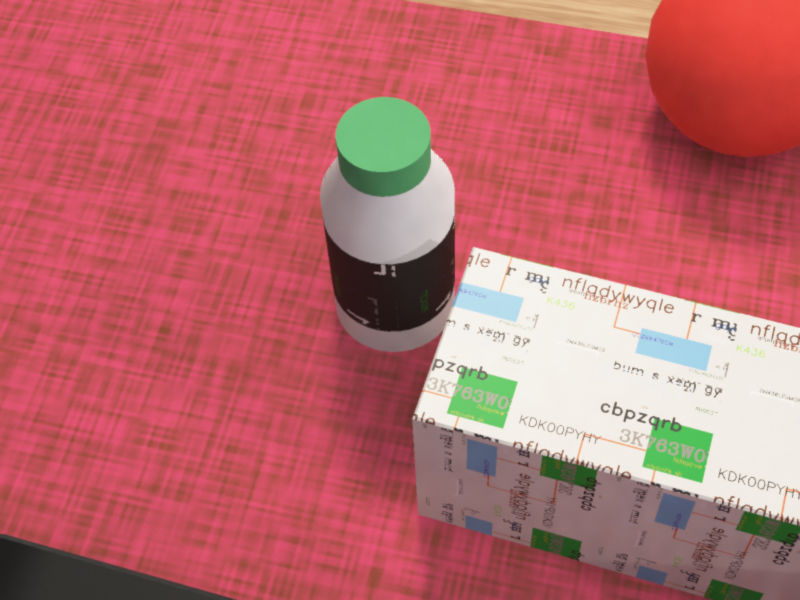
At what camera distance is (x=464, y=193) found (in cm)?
53.1

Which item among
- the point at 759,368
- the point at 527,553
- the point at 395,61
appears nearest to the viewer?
the point at 759,368

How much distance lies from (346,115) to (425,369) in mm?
109

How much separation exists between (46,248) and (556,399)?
0.752 ft

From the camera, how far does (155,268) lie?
518 mm

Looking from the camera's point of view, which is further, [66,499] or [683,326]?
[66,499]

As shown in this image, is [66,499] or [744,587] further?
[66,499]

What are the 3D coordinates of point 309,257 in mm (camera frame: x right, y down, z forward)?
(-35, -16, 518)

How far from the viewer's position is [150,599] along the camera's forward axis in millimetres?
440

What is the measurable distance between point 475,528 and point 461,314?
0.273 feet

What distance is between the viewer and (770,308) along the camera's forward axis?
1.637 feet

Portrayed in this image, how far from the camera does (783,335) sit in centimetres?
40.7

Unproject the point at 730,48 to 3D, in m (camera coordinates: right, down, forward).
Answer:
(0.119, -0.090, 0.480)

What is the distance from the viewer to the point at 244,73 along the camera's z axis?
568 mm

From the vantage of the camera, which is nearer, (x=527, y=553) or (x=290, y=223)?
(x=527, y=553)

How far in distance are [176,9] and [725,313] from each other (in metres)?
0.297

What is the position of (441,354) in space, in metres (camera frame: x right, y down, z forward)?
(0.013, 0.017, 0.408)

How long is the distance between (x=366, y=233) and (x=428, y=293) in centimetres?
4.4

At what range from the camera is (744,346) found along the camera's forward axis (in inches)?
15.97

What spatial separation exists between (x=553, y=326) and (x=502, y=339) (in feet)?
0.054

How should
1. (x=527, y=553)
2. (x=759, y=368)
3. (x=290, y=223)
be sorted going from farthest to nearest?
(x=290, y=223)
(x=527, y=553)
(x=759, y=368)

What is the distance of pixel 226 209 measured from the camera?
53.1 centimetres

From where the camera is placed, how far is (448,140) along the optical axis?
0.545m
